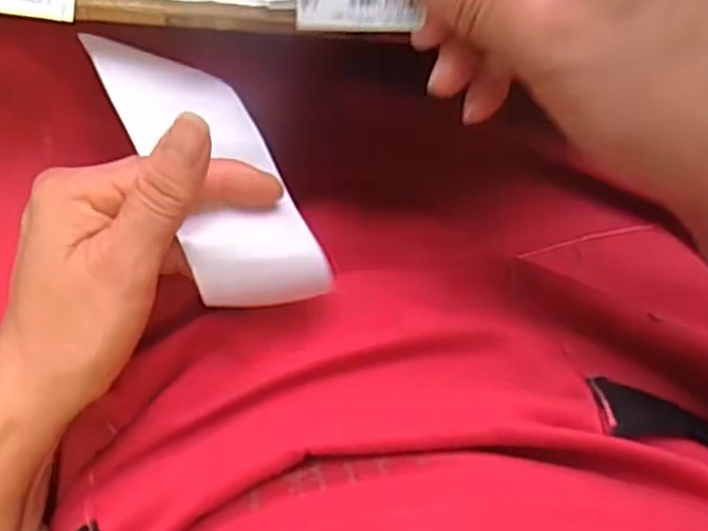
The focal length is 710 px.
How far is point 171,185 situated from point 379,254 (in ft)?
0.396

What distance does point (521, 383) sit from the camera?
0.265m

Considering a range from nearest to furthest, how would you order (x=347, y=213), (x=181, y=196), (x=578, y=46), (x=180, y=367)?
(x=578, y=46) < (x=181, y=196) < (x=180, y=367) < (x=347, y=213)

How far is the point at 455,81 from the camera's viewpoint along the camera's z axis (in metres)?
0.258

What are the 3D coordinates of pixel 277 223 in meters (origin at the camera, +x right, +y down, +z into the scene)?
(-0.031, -0.017, 0.288)

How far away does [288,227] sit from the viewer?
289 millimetres

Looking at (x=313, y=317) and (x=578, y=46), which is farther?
(x=313, y=317)

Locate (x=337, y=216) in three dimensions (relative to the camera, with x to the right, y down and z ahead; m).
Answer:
(-0.009, -0.024, 0.358)

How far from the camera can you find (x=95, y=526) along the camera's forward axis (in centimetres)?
26.6

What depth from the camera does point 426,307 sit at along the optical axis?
0.997 feet

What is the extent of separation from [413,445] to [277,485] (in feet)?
0.166

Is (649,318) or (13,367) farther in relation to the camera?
(649,318)

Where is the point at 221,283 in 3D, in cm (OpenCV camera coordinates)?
(-5.2, 0.7, 27.6)

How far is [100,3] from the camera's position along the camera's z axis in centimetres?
27.9

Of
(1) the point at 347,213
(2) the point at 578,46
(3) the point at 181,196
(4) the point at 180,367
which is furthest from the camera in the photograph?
(1) the point at 347,213

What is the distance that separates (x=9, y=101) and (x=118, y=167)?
11.3 cm

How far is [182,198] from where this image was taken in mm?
243

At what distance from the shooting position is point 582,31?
21.9cm

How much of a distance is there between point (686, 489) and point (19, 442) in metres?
0.231

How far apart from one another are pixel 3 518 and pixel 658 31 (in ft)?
0.894

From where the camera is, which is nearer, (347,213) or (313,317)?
(313,317)

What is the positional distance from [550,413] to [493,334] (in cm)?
4.7

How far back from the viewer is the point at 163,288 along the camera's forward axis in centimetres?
30.8
